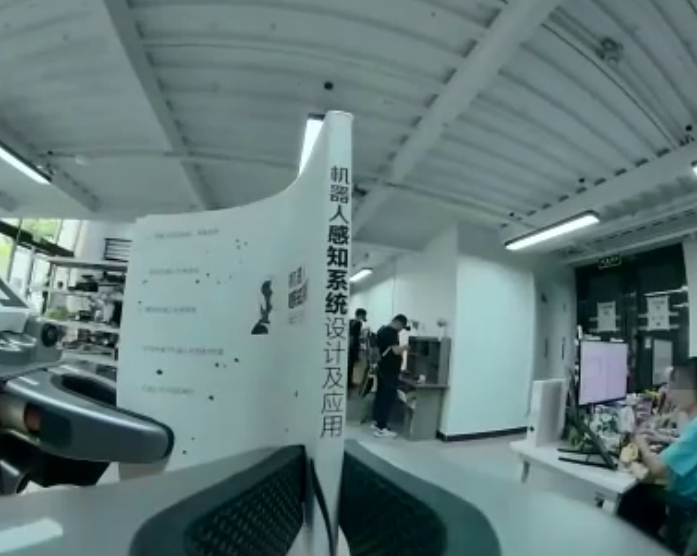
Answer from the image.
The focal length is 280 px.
<question>Report the depth value at the spot at pixel (387, 87). Use m. Roughly is fine.</question>
<answer>1.8 meters</answer>
<question>Give the depth of the spot at pixel (505, 440) relative to the camera. Use m. Roughly is fine.</question>
<answer>3.1 meters</answer>
<question>is the camera less than 4 meters away from the spot at pixel (429, 183)
Yes or no?</question>
<answer>yes</answer>
